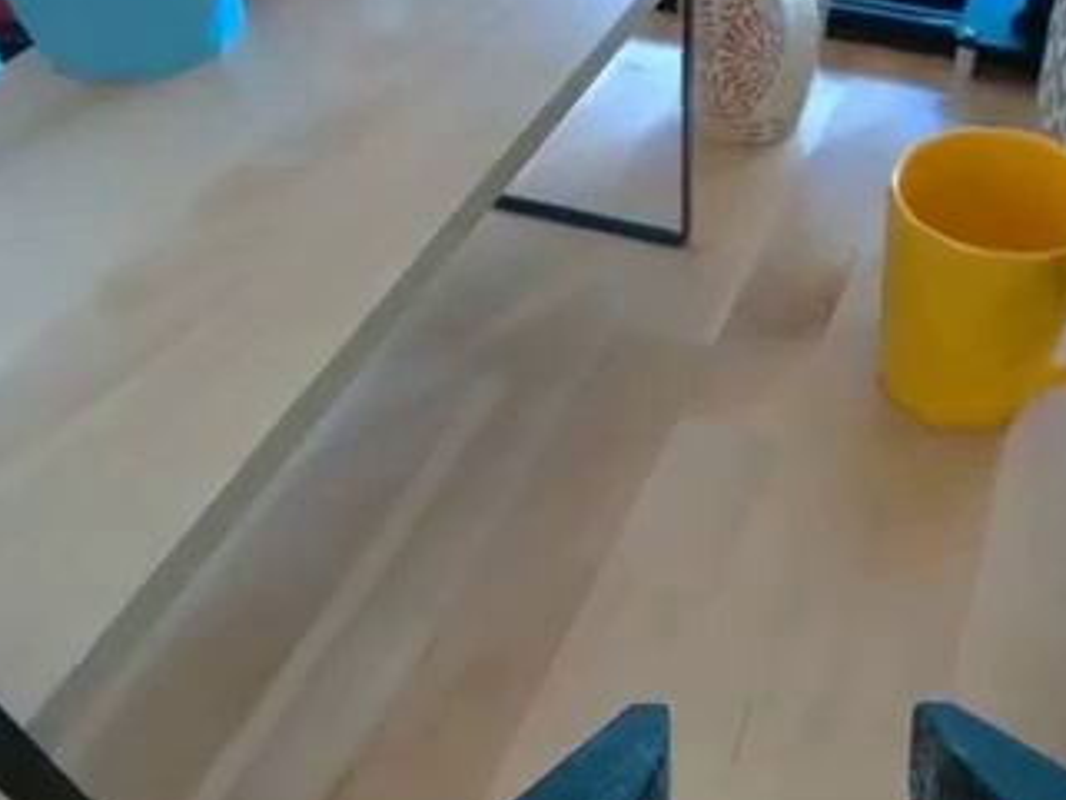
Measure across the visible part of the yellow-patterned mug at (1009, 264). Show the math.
Real size ≈ 12.3 cm
Edges: (1009, 131), (1009, 416)
Apparent size = 416 - 131 = 285 px
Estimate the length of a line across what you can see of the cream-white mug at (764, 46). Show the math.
Real size ≈ 6.8 cm
Edges: (695, 46), (821, 46)
Apparent size = 821 - 695 = 126 px
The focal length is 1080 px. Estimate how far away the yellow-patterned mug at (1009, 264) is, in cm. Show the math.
Distance from the camera = focal length * real size / apparent size = 1080 * 12.3 / 285 = 46.6 cm
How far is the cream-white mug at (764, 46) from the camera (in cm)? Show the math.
Distance from the camera = focal length * real size / apparent size = 1080 * 6.8 / 126 = 58.3 cm
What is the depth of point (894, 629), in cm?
41.0
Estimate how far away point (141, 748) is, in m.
0.38
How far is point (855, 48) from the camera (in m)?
0.69
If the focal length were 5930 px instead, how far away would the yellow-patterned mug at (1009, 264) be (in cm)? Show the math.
Distance from the camera = focal length * real size / apparent size = 5930 * 12.3 / 285 = 255.9 cm
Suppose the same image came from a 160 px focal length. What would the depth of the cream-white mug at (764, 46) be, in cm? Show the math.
Distance from the camera = focal length * real size / apparent size = 160 * 6.8 / 126 = 8.6 cm
